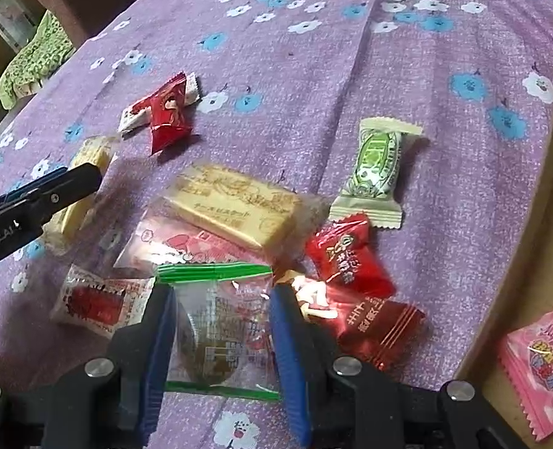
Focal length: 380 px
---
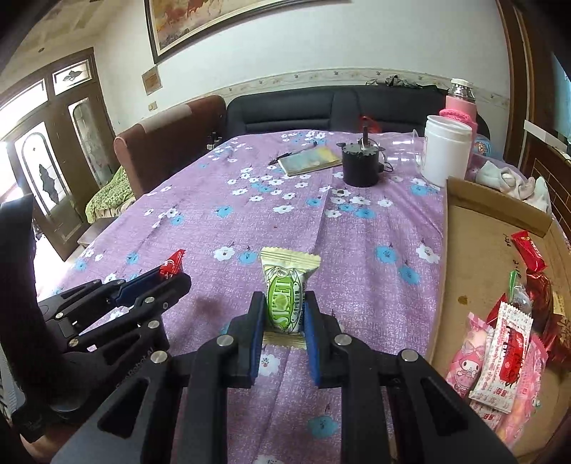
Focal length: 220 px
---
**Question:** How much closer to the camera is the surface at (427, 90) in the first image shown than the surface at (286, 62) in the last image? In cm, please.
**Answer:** 103.3

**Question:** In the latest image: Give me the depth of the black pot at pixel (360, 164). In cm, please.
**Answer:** 29.2

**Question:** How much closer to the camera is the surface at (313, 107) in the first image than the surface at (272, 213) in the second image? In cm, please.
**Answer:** 6.5

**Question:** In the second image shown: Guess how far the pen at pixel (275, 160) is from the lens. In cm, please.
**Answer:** 43.2

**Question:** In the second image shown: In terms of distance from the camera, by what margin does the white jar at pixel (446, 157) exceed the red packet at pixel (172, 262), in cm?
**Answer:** 8.5

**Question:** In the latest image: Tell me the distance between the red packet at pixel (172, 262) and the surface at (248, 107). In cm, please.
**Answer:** 156.4

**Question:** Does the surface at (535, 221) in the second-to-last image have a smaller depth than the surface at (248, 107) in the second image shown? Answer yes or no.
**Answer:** yes

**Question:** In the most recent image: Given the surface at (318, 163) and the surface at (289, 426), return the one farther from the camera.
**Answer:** surface at (318, 163)

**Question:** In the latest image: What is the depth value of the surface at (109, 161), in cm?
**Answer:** 229.7

